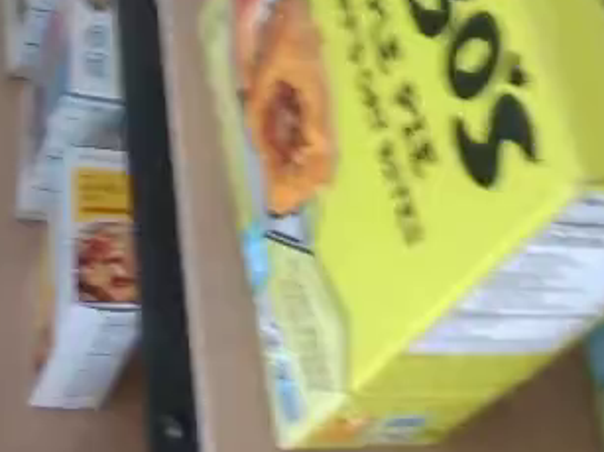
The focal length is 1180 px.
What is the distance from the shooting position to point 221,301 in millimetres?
348

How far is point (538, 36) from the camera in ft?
0.736

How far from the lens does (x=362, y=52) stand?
11.11 inches

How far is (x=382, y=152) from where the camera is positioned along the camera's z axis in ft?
0.897

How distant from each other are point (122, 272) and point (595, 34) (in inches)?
25.66

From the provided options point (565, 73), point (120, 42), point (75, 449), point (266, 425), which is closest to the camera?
point (565, 73)

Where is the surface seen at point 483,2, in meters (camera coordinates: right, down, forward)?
(0.036, -0.045, 0.238)

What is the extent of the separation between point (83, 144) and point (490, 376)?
2.285 ft

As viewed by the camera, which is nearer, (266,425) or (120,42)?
(266,425)

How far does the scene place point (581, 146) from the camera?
214 millimetres

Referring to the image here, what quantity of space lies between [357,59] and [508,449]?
135mm

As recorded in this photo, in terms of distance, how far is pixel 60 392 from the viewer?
0.953m

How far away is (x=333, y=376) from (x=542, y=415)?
0.092 metres

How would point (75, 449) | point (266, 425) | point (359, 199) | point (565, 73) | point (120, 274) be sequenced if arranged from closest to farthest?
point (565, 73) < point (359, 199) < point (266, 425) < point (120, 274) < point (75, 449)

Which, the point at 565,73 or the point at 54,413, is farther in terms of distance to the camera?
the point at 54,413

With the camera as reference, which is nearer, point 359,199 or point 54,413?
point 359,199

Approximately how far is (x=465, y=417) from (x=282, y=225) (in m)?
0.073

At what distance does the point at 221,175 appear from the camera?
1.208 ft

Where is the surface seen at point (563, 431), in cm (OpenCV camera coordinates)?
(8.0, 6.3, 36.2)

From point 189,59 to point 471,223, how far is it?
170 millimetres

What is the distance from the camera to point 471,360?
0.285 metres

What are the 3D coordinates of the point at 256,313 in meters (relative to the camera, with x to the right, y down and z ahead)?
(-0.013, 0.026, 0.348)

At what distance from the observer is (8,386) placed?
988mm
